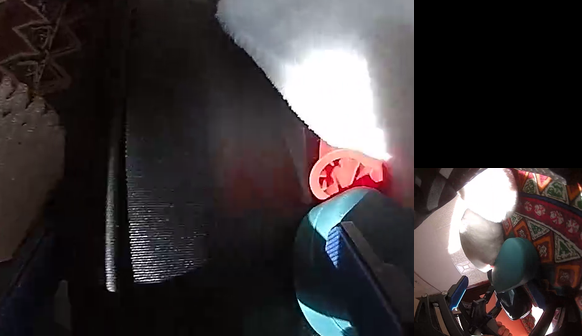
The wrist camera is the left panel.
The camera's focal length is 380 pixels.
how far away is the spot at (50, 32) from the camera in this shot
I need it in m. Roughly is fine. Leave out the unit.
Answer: 0.16
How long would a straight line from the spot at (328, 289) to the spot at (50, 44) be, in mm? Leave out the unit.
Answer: 153
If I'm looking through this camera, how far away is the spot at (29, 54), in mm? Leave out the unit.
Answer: 155
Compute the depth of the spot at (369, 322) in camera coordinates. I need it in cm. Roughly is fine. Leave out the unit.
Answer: 8
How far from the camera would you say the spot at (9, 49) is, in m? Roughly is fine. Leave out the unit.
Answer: 0.15
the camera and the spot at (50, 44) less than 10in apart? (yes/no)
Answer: Yes
